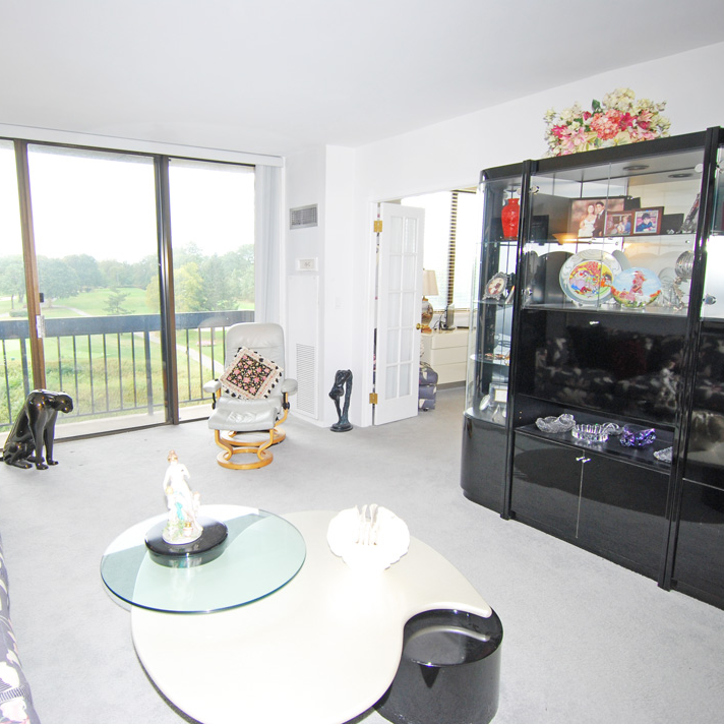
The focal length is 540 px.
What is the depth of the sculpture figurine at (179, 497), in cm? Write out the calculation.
Edges: (174, 450), (173, 544)
Real span ≈ 35.3 cm
Apparent span = sqrt((174 - 173)^2 + (544 - 450)^2) = 94 px
Distance from the camera = focal length * real span / apparent span = 540 * 35.3 / 94 = 202.8 cm
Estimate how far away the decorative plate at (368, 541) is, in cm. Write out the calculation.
Edges: (326, 537), (410, 537)
Real span ≈ 31.2 cm
Apparent span = 410 - 326 = 84 px
Distance from the camera = focal length * real span / apparent span = 540 * 31.2 / 84 = 200.6 cm
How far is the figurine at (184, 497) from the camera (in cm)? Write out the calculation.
Edges: (174, 450), (172, 544)
Real span ≈ 35.2 cm
Apparent span = sqrt((174 - 172)^2 + (544 - 450)^2) = 94 px
Distance from the camera = focal length * real span / apparent span = 540 * 35.2 / 94 = 202.2 cm
